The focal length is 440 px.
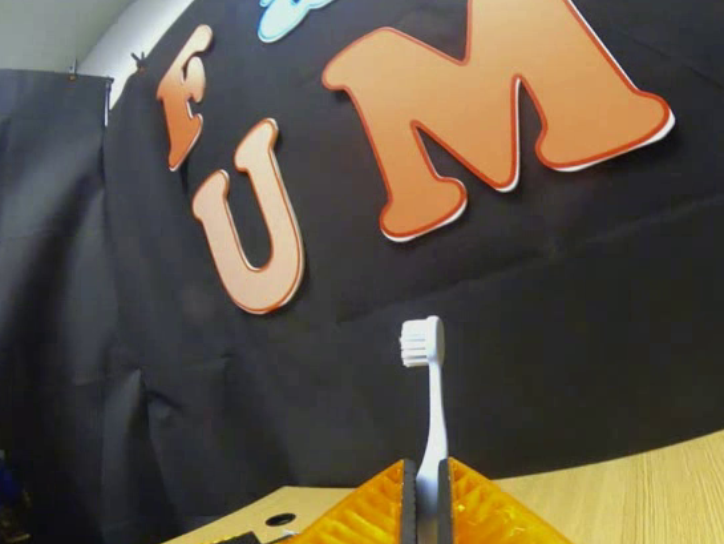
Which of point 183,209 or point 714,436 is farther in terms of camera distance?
point 183,209

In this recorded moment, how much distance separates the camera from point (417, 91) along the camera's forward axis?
50.7cm

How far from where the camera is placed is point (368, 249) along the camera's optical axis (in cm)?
60.3

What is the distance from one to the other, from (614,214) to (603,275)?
3.09 inches

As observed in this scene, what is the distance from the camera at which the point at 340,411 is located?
0.680 m

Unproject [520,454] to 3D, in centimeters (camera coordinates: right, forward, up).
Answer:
(21.0, 50.5, -28.4)

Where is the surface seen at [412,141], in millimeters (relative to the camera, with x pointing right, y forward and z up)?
(62, 527, 192)

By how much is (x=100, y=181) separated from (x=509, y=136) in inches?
48.93

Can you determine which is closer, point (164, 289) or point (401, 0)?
point (401, 0)

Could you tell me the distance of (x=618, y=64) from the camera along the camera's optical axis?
0.351m

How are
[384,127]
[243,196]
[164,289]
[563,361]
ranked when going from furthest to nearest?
[164,289] > [243,196] > [384,127] > [563,361]

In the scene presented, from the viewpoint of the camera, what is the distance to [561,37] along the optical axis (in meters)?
0.380

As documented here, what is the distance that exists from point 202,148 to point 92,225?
546mm

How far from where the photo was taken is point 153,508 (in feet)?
2.858

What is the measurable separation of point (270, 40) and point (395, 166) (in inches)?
17.28

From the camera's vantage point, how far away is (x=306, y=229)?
0.674m

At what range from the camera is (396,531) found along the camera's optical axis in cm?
9.5
